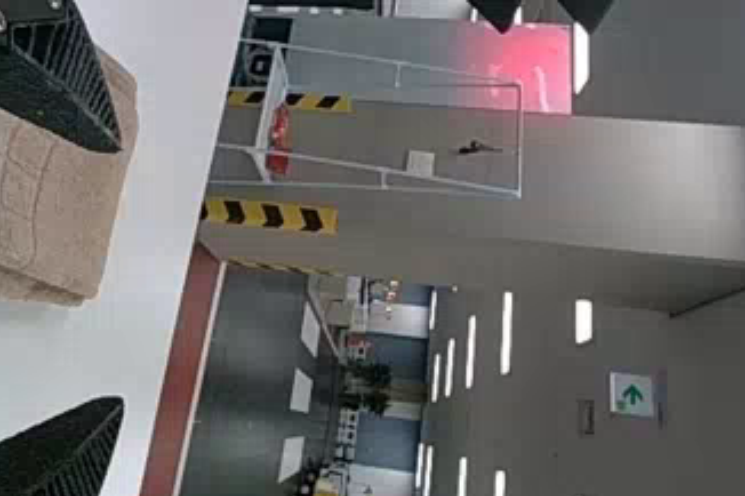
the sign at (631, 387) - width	0.7 feet.
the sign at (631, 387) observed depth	9.3 feet.
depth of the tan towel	1.0 feet.
